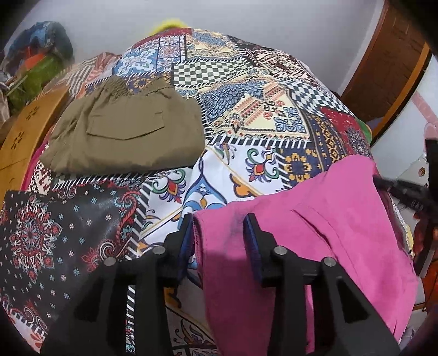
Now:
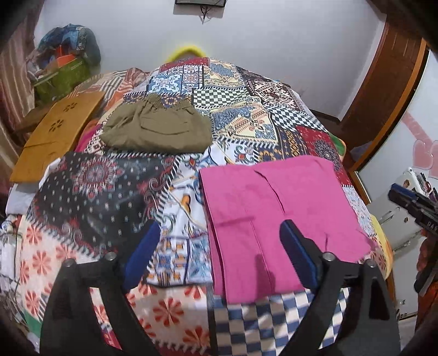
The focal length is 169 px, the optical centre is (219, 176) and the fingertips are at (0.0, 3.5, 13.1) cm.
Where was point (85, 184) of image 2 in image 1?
[23, 255]
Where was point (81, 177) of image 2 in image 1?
[19, 239]
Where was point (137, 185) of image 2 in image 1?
[81, 257]
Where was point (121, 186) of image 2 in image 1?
[61, 260]
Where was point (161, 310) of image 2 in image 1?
out of view
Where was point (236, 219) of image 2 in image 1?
out of view
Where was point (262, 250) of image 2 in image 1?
out of view
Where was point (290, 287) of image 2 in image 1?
out of view
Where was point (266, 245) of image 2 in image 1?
out of view
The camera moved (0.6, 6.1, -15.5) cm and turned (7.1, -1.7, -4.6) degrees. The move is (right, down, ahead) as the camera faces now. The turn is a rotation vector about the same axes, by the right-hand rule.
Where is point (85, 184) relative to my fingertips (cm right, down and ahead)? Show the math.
Same point in image 1: (23, 255)
Lens distortion: too large to triangulate
Depth by eye ~ 21.5 cm
Right of the camera ~ -22.4 cm
Down from the camera ~ 1.4 cm
Offset = (right, down, depth) - fingertips = (-22.4, 1.4, 21.5) - (0.0, 3.5, 13.1) = (-22.4, -2.1, 8.4) cm
Is that point where the fingertips would close? no
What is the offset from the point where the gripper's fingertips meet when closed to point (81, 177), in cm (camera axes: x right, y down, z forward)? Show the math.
Same point in image 1: (19, 239)
Lens distortion: too large to triangulate
Depth by eye ~ 22.2 cm
Right of the camera ~ -24.3 cm
Down from the camera ~ 0.2 cm
Offset = (right, down, depth) - fingertips = (-24.3, 0.2, 22.2) - (0.0, 3.5, 13.1) = (-24.3, -3.3, 9.1) cm
Is that point where the fingertips would close? no
